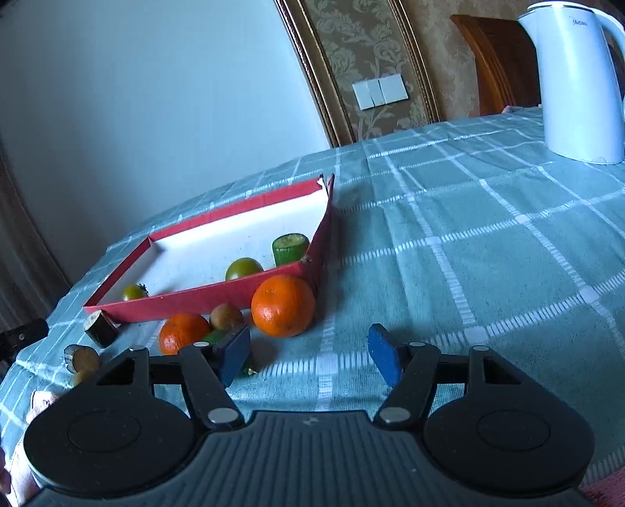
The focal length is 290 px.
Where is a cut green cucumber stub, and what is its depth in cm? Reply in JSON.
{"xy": [289, 247], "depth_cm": 24.7}
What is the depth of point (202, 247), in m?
0.40
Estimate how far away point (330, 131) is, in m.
0.84
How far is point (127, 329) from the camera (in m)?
0.29
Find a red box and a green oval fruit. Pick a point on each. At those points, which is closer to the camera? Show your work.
Red box: at (183, 261), depth ≈ 38.2 cm
Green oval fruit: at (246, 266), depth ≈ 24.6 cm
Comparison: 24.6 < 38.2
Answer: green oval fruit
